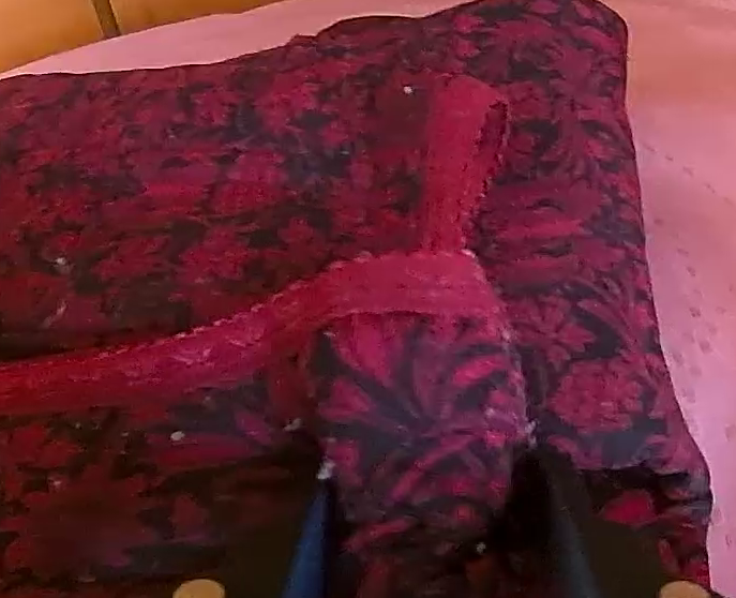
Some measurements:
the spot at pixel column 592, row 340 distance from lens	131 mm
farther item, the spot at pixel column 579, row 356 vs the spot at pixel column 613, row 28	the spot at pixel column 613, row 28
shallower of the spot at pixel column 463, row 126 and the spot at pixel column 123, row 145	the spot at pixel column 463, row 126
